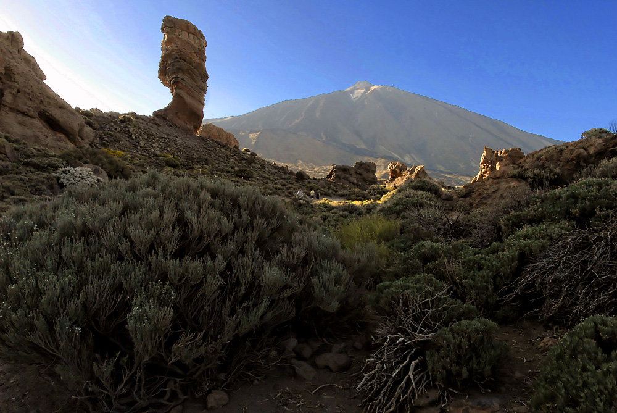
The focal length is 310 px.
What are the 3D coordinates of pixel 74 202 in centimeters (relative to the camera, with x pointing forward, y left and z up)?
(386, 295, 5)

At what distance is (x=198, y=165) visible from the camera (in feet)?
92.3

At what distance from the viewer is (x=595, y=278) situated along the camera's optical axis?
295 centimetres

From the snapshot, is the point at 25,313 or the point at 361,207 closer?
the point at 25,313

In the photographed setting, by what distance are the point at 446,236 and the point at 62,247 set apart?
5.69 metres

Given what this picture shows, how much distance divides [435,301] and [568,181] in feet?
17.8

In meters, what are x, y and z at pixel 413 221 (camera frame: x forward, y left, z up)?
(6.66, -2.29, -0.32)

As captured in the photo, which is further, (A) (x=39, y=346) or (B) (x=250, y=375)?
(B) (x=250, y=375)

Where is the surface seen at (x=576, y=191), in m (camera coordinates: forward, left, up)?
(4.36, -3.83, 0.21)

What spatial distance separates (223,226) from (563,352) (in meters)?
3.04

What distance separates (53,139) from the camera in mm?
17375

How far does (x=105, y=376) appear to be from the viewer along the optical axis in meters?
1.98

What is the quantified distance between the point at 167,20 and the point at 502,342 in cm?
4092

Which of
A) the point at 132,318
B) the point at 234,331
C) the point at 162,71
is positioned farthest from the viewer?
the point at 162,71

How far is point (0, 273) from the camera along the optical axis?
2373mm

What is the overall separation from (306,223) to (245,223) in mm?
1664

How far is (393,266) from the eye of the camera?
454 cm

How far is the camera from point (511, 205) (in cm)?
550

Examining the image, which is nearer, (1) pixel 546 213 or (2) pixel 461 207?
(1) pixel 546 213

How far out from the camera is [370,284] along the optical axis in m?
4.35

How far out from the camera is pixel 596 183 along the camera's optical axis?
443 cm

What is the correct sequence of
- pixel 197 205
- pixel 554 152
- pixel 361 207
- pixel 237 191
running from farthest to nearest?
pixel 361 207
pixel 554 152
pixel 237 191
pixel 197 205

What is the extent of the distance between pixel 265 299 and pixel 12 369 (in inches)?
83.3
